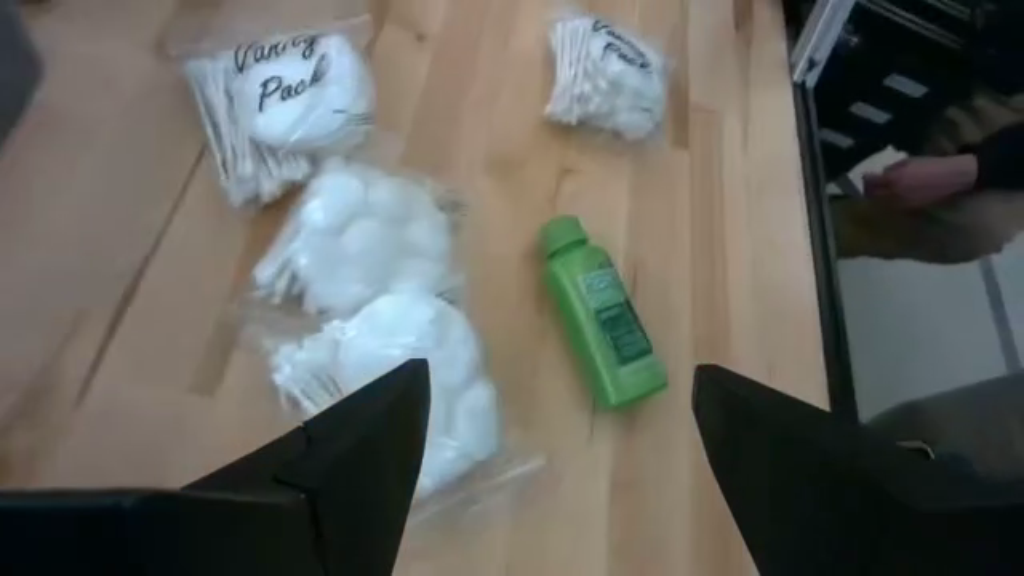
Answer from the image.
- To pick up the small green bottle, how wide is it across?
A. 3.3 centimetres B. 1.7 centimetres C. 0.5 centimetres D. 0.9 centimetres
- A
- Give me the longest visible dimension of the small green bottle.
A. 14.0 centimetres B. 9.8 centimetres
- B
